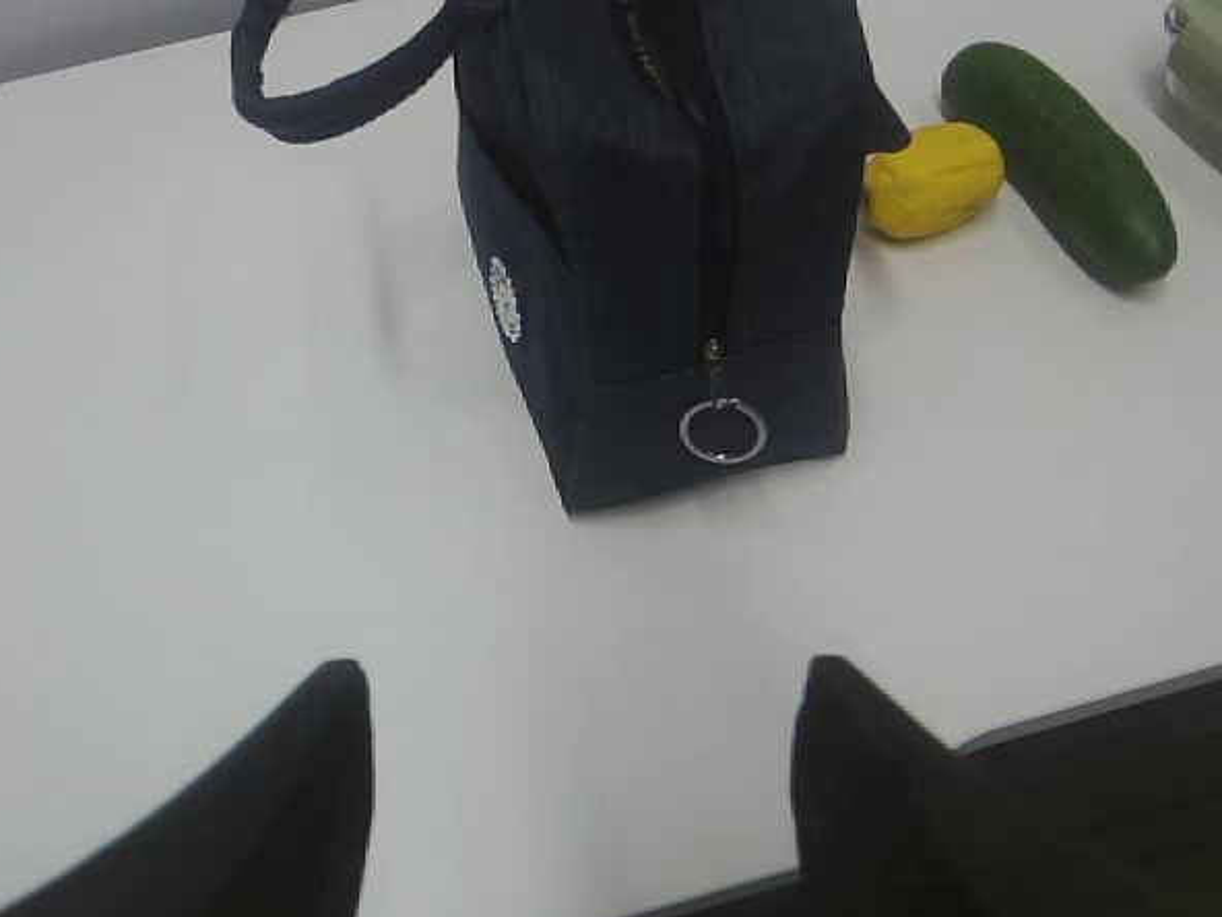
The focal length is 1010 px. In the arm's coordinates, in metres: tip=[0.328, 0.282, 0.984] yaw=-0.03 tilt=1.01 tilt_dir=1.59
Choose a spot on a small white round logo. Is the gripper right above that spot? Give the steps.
Small white round logo: at (500, 279)
Spot straight below the gripper: below the picture
Gap right in the picture ≈ -0.042 m
Gap up in the picture ≈ 0.262 m
Picture right, in the arm's axes = (cos(yaw), sin(yaw)) = (cos(-0.03), sin(-0.03)) = (1.000, -0.030)
Picture up, in the arm's axes = (-sin(yaw), cos(yaw)) = (0.030, 1.000)
Move = gap right × picture right + gap up × picture up = -0.042 × (1.000, -0.030) + 0.262 × (0.030, 1.000) = (-0.034, 0.263) m
Target = tip + move = (0.328, 0.282) + (-0.034, 0.263) = (0.294, 0.545) m
Distance to move = √((-0.034)² + 0.263²) = 0.265 m
Lined up (within 0.02 m)? 0.265 ≥ 0.02, so no
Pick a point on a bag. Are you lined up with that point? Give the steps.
Bag: at (665, 153)
Spot straight below the gripper: below the picture
Gap right in the picture ≈ 0.022 m
Gap up in the picture ≈ 0.208 m
Picture right, in the arm's axes = (cos(yaw), sin(yaw)) = (cos(-0.03), sin(-0.03)) = (1.000, -0.030)
Picture up, in the arm's axes = (-sin(yaw), cos(yaw)) = (0.030, 1.000)
Move = gap right × picture right + gap up × picture up = 0.022 × (1.000, -0.030) + 0.208 × (0.030, 1.000) = (0.028, 0.207) m
Target = tip + move = (0.328, 0.282) + (0.028, 0.207) = (0.356, 0.489) m
Distance to move = √(0.028² + 0.207²) = 0.209 m
Lined up (within 0.02 m)? 0.209 ≥ 0.02, so no
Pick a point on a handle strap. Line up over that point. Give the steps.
Handle strap: at (316, 114)
Spot straight below the gripper: below the picture
Gap right in the picture ≈ -0.089 m
Gap up in the picture ≈ 0.241 m
Picture right, in the arm's axes = (cos(yaw), sin(yaw)) = (cos(-0.03), sin(-0.03)) = (1.000, -0.030)
Picture up, in the arm's axes = (-sin(yaw), cos(yaw)) = (0.030, 1.000)
Move = gap right × picture right + gap up × picture up = -0.089 × (1.000, -0.030) + 0.241 × (0.030, 1.000) = (-0.082, 0.244) m
Target = tip + move = (0.328, 0.282) + (-0.082, 0.244) = (0.246, 0.526) m
Distance to move = √((-0.082)² + 0.244²) = 0.257 m
Lined up before the move (within 0.02 m)? 0.257 ≥ 0.02, so no
